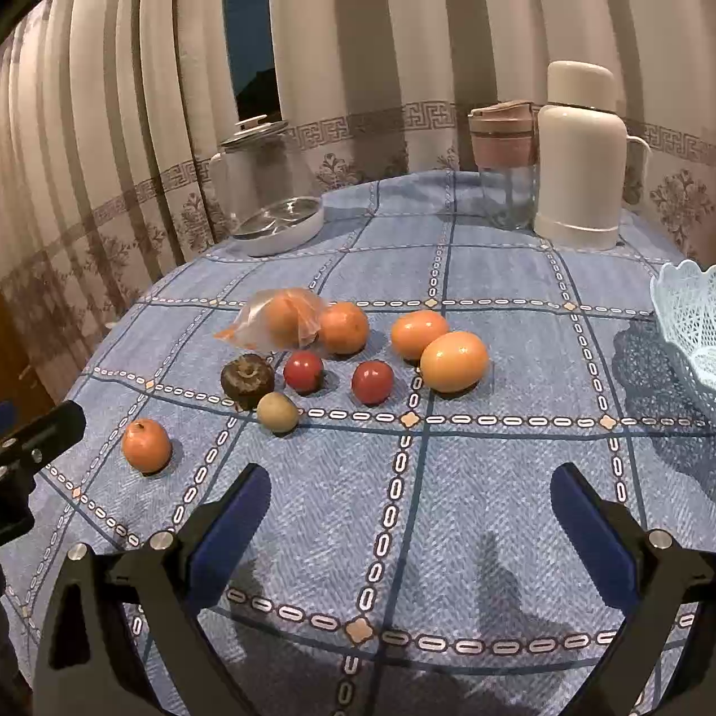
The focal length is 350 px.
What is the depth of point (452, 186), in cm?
50.8
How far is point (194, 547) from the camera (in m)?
0.06
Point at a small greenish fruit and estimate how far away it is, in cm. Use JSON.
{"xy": [279, 413], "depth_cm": 20.7}
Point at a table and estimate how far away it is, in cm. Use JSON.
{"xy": [466, 508], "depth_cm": 16.6}
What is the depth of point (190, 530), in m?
0.07
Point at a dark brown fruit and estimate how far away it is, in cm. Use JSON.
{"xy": [247, 378], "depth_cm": 23.1}
